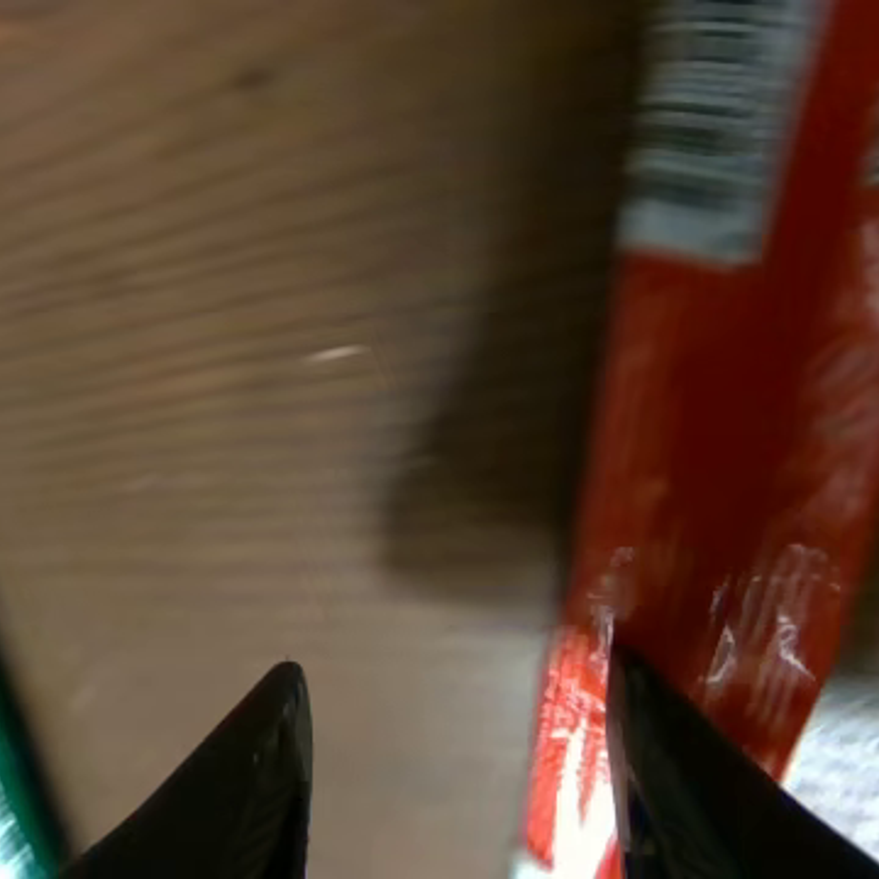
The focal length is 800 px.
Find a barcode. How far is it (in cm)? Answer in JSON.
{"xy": [728, 45], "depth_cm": 7.1}
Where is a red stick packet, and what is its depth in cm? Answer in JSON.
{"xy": [836, 111], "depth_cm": 6.8}
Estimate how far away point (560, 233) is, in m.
0.088
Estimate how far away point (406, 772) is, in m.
0.122
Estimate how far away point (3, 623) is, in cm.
15.2
